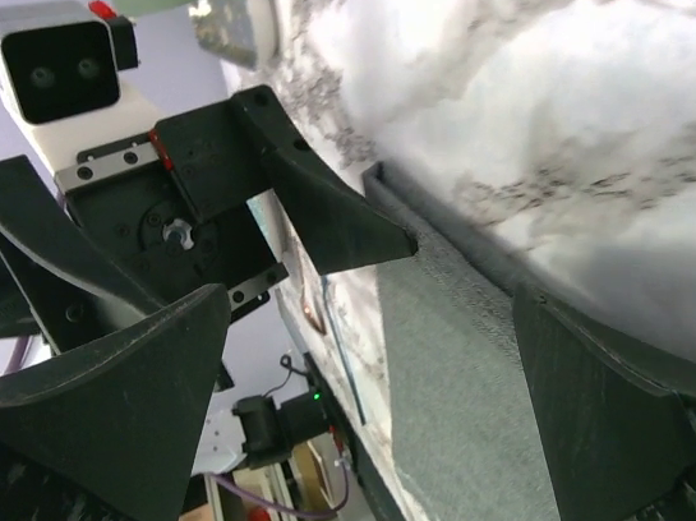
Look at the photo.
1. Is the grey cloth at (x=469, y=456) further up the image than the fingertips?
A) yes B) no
B
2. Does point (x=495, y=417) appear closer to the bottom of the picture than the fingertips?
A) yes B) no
A
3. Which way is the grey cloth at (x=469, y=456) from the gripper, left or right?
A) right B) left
A
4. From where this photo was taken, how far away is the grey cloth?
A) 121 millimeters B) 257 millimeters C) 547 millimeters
B
